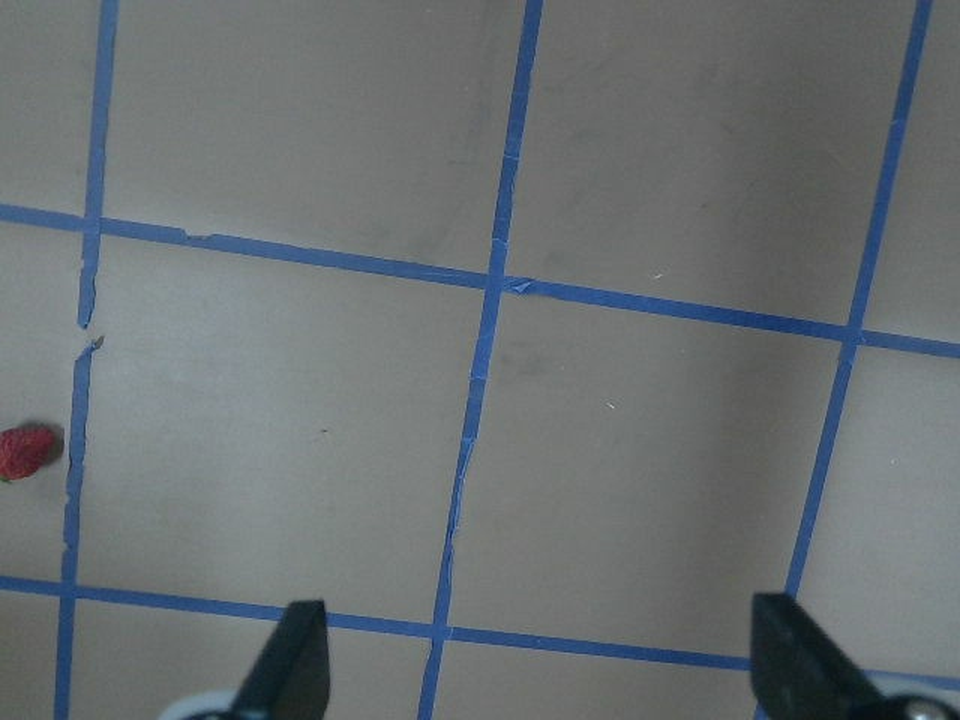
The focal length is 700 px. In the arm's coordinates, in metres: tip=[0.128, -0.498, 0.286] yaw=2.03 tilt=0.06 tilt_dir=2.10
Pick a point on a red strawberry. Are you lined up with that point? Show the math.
Red strawberry: at (24, 446)
Where the gripper would land: (477, 407)
Gap right in the picture ~ -0.273 m
Gap up in the picture ~ -0.011 m
Picture right, in the arm's axes = (cos(yaw), sin(yaw)) = (cos(2.03), sin(2.03)) = (-0.443, 0.896)
Picture up, in the arm's axes = (-sin(yaw), cos(yaw)) = (-0.896, -0.443)
Move = gap right * picture right + gap up * picture up = -0.273 * (-0.443, 0.896) + (-0.011) * (-0.896, -0.443) = (0.131, -0.240) m
Target = tip + move = (0.128, -0.498) + (0.131, -0.240) = (0.259, -0.738) m
Distance to move = sqrt(0.131**2 + (-0.240)**2) = 0.273 m
Lined up (within 0.02 m)? 0.273 >= 0.02, so no
